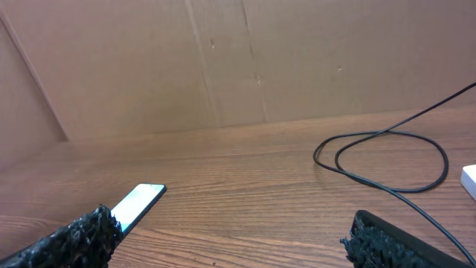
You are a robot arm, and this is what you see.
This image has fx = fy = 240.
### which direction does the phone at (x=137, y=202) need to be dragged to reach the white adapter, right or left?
right

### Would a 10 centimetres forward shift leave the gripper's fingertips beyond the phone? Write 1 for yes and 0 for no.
0

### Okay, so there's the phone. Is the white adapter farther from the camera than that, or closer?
closer

